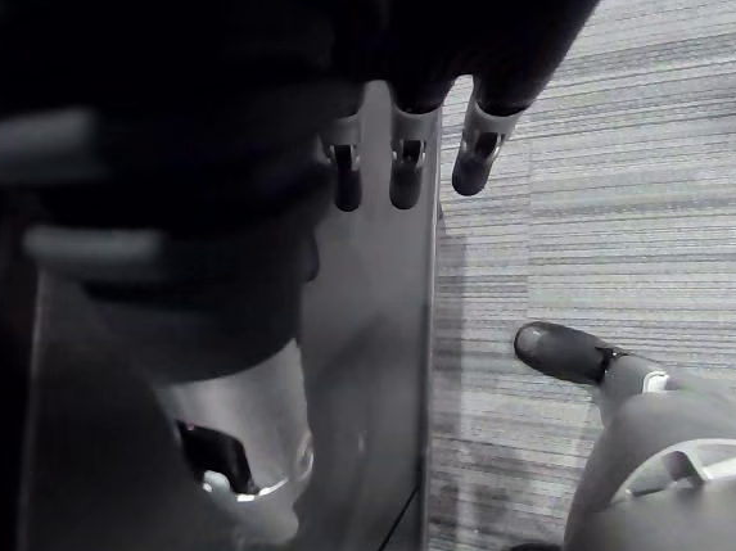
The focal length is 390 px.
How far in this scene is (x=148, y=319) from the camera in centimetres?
5.4

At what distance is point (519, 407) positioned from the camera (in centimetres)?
55.4

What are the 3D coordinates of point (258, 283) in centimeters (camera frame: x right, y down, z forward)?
(-1.7, 0.1, 6.0)

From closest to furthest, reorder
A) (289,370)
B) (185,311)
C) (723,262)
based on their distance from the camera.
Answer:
(185,311)
(289,370)
(723,262)

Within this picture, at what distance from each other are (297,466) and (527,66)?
9.6 centimetres

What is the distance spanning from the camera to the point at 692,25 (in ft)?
1.80

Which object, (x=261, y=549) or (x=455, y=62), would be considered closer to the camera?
(x=455, y=62)

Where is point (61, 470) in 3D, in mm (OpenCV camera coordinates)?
(-43, 28, 50)

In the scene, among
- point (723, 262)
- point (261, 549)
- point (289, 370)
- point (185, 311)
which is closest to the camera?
point (185, 311)

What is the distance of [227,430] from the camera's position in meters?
0.07

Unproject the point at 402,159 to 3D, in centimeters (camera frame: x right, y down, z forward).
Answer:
(1.3, -4.3, 14.8)

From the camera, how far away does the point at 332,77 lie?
0.06 m

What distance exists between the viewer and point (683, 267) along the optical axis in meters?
0.52

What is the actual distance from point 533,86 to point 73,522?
0.401 ft

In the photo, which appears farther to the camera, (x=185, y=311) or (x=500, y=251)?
(x=500, y=251)

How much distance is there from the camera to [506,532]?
1.741 feet

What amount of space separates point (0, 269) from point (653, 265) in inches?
25.14

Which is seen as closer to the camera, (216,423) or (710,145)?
(216,423)

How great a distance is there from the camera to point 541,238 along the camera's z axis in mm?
571

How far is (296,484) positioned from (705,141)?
26.65 inches

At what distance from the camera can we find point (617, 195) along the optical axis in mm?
550

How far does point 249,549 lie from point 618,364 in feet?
1.56

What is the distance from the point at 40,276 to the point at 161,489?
0.143 feet
